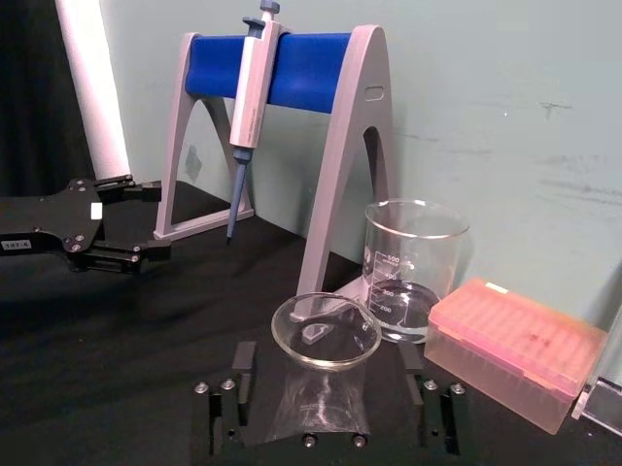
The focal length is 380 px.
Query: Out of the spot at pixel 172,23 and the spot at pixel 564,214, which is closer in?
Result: spot at pixel 564,214
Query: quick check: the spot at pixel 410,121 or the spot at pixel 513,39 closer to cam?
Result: spot at pixel 513,39
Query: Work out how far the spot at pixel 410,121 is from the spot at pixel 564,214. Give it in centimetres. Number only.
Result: 17.0
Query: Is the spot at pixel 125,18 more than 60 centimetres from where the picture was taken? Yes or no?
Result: Yes.
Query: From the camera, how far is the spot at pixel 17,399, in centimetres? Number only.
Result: 29.7
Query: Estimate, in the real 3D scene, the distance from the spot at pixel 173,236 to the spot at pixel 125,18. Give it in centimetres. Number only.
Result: 56.4
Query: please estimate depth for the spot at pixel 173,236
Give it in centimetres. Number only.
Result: 55.2
